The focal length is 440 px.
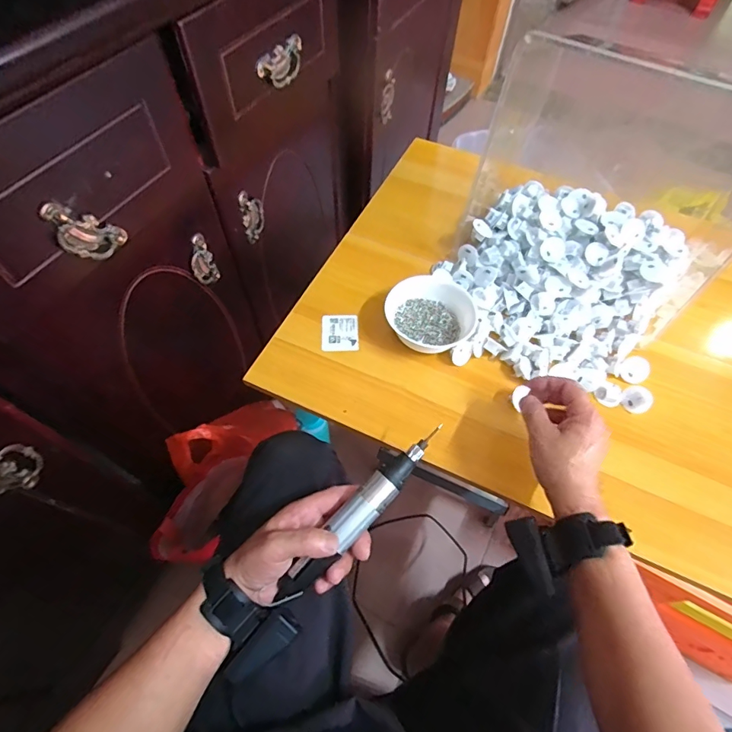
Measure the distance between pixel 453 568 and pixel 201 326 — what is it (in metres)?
0.682

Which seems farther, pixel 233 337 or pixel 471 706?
pixel 233 337

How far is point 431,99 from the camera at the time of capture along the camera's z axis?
3.301 ft

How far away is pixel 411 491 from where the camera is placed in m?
0.986

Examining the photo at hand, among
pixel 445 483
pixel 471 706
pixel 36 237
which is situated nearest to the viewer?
pixel 36 237

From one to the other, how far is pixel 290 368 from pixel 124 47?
1.162ft

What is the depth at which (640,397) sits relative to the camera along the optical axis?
54.0cm

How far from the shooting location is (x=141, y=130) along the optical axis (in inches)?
17.39

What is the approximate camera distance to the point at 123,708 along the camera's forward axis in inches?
13.54

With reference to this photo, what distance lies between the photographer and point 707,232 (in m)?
0.572

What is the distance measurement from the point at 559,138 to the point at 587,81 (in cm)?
7.1

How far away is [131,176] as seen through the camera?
17.82 inches

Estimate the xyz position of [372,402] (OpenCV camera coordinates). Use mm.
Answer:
(8, 45, 554)

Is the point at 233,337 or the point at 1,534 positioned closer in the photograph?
the point at 1,534

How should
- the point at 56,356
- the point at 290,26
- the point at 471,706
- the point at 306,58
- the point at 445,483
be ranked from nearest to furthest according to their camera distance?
the point at 471,706
the point at 56,356
the point at 290,26
the point at 306,58
the point at 445,483

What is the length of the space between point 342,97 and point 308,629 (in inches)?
31.63

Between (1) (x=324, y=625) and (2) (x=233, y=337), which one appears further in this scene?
(2) (x=233, y=337)

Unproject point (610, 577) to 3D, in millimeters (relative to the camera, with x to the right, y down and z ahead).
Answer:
(197, 171, 356)

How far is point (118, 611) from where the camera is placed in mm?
697

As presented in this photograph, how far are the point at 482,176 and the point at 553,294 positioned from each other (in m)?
0.232

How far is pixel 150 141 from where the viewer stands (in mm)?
457

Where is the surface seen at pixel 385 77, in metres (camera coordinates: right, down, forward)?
(0.033, -0.489, 0.747)

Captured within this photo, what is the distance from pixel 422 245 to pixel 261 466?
42.0 cm
